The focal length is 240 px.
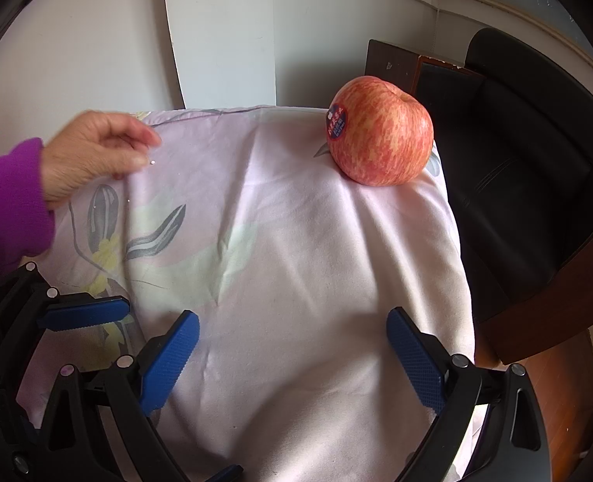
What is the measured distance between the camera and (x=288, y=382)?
9.8 cm

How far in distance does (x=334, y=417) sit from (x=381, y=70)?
73.4 cm

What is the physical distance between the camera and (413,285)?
0.120 metres

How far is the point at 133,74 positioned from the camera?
17.74 inches

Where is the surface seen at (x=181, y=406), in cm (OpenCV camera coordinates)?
(-5.6, 8.1, 8.7)

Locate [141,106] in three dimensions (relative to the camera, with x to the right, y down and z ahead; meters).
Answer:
(-0.484, -0.424, 0.542)

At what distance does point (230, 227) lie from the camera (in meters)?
0.150

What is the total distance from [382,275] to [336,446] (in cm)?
9.4

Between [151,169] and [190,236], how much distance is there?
10.1 centimetres

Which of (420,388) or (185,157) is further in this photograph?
(185,157)

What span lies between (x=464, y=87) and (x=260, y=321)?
2.981 ft

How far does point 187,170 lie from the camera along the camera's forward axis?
0.608 feet

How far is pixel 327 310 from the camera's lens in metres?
0.120

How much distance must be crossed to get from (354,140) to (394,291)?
0.095m

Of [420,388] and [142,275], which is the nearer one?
[420,388]

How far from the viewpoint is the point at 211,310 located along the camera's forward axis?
0.119 m

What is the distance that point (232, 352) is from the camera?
0.106 metres

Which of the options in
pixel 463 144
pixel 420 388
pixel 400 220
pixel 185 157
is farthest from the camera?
pixel 463 144

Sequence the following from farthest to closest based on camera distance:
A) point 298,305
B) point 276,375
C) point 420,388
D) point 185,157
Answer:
point 185,157 > point 298,305 > point 276,375 > point 420,388

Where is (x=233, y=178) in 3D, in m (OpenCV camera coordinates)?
(-0.049, -0.048, 0.176)

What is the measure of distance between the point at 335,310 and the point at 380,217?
71 millimetres

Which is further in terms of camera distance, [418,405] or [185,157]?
[185,157]

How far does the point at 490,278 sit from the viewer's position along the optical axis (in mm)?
398
